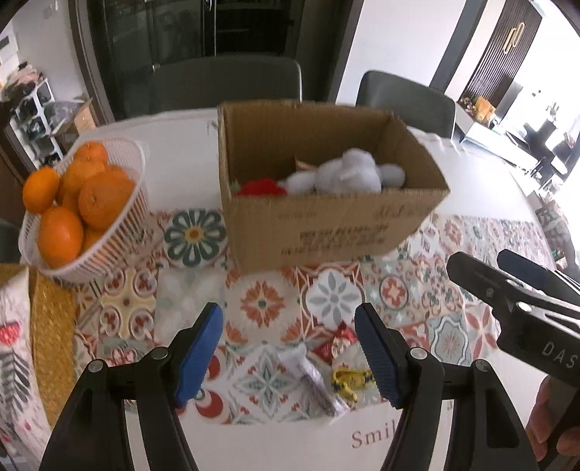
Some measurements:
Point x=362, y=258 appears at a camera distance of 335mm.
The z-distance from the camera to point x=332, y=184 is 254mm.
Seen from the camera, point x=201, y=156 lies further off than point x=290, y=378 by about 158mm.
